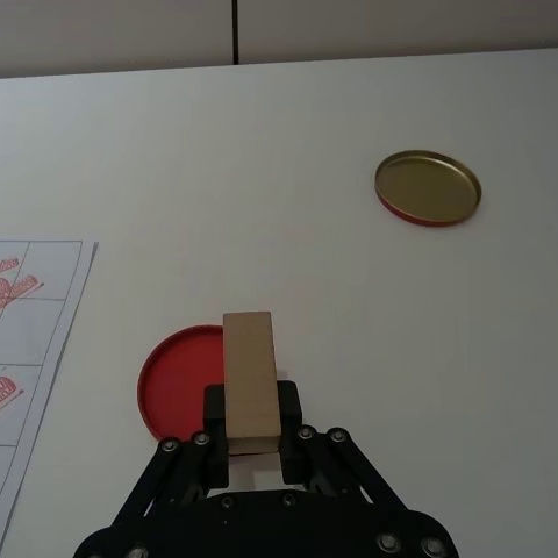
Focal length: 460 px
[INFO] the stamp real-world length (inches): 2
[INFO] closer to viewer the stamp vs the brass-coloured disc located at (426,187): stamp
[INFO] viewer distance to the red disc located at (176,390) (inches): 9
